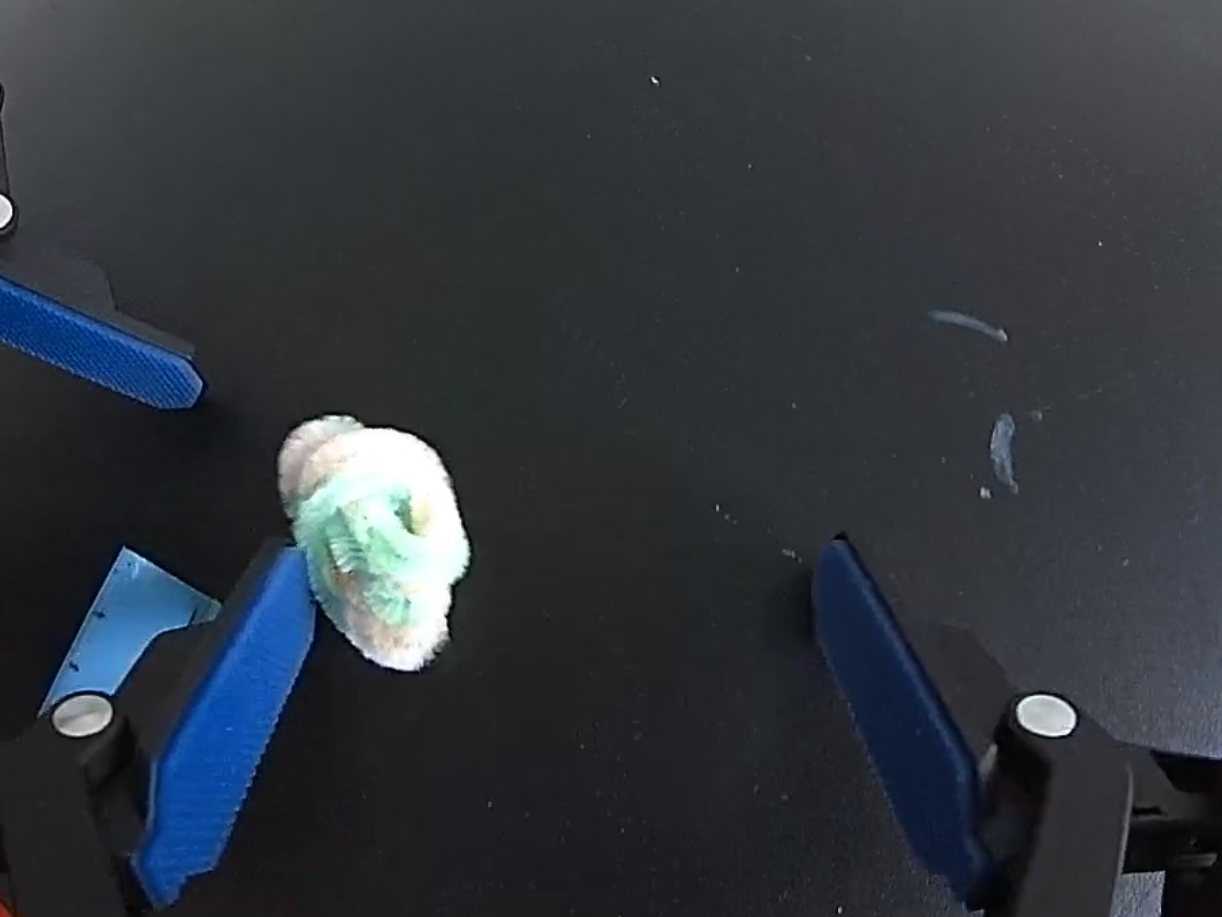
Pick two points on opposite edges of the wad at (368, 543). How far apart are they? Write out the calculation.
Actual span ~ 2.3 cm
Opposite edges: (307, 565), (459, 512)
Span in the image = sqrt((459 - 307)**2 + (565 - 512)**2) = 161 px
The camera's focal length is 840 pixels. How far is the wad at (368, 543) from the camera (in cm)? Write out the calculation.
Depth = focal length * actual span / span in the image = 840 * 2.3 / 161 = 12.0 cm
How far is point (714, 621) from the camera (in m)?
0.12
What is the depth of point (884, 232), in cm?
15.4
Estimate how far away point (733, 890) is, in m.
0.10
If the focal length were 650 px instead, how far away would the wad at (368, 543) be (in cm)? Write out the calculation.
Depth = focal length * actual span / span in the image = 650 * 2.3 / 161 = 9.3 cm
